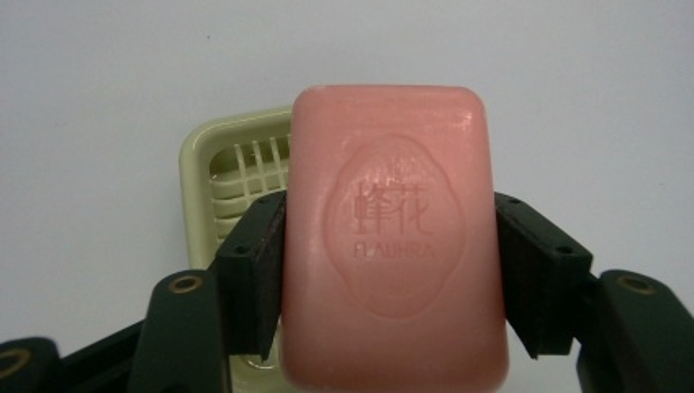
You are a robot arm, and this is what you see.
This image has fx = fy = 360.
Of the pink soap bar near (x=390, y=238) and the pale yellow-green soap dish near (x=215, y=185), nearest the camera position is the pink soap bar.
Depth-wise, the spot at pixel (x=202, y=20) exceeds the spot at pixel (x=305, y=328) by fifteen centimetres.
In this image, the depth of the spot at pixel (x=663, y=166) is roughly twenty-one centimetres.
